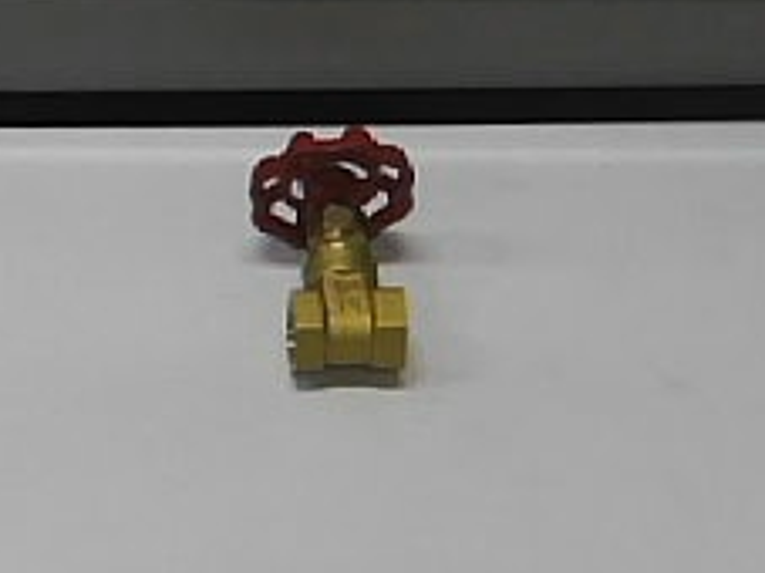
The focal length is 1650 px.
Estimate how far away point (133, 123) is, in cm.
58.6
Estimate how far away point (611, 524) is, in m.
0.459
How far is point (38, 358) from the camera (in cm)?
49.8
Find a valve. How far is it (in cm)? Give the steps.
Position in the image: (335, 190)
Edge pixels: (331, 136), (331, 372)
Apparent span = 372 - 136 = 236 px
Physical span ≈ 7.3 cm
Distance from the camera = focal length · physical span / apparent span = 1650 · 7.3 / 236 = 51.0 cm
